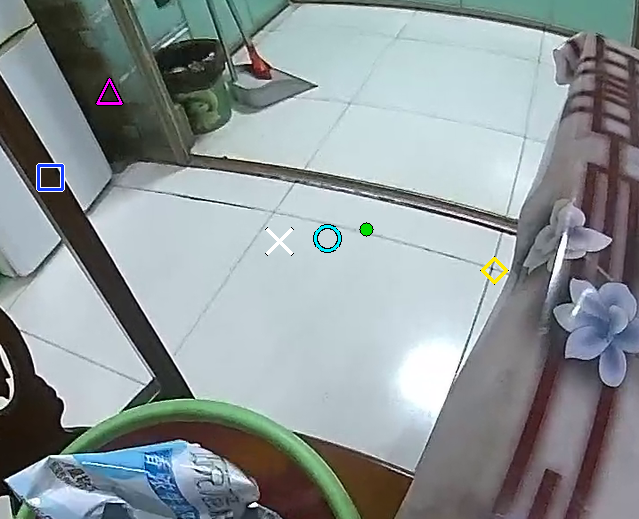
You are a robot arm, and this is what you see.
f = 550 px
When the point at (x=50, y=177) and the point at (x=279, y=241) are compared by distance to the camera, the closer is the point at (x=50, y=177).
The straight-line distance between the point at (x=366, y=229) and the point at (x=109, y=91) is 90cm.
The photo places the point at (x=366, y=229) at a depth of 139cm.
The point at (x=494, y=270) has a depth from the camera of 127cm.
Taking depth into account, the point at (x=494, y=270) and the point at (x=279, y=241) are 54cm apart.
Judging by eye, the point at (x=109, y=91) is 159cm from the camera.
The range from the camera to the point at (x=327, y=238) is 139cm.
